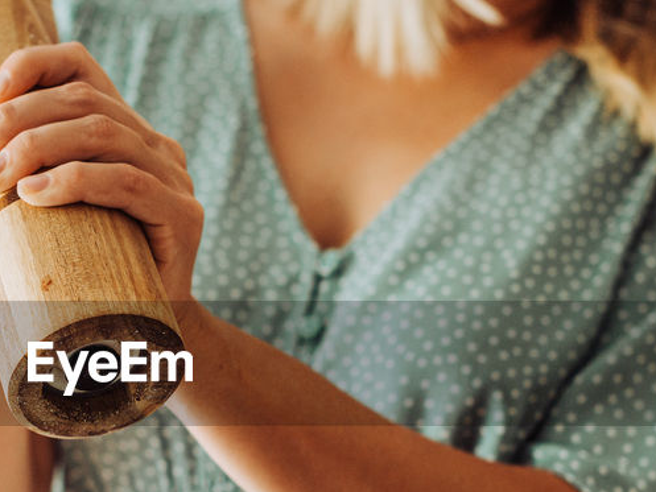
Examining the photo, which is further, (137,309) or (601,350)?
(601,350)

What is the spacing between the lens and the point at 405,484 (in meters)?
0.65

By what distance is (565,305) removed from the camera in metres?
0.86

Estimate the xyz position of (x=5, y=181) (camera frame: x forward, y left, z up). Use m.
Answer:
(0.40, 0.08, 0.02)

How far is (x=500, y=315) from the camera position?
851mm

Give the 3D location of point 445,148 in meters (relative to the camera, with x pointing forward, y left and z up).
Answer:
(0.92, -0.07, 0.06)

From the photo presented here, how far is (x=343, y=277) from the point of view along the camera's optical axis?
88 centimetres

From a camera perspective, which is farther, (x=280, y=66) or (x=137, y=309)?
(x=280, y=66)

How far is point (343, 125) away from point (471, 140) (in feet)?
0.26

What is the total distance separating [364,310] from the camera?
86 cm

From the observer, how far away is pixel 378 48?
3.15ft

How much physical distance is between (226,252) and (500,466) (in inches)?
9.0

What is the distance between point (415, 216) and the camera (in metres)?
0.89

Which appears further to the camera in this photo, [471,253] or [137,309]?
[471,253]

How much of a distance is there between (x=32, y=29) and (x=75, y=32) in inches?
18.5

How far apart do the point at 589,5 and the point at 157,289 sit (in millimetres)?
660

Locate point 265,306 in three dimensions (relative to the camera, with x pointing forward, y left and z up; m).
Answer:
(0.87, 0.03, -0.03)

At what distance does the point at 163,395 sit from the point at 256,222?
0.51 metres

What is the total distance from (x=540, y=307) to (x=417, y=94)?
17 centimetres

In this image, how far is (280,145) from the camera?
94cm

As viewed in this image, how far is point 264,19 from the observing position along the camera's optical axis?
99 centimetres
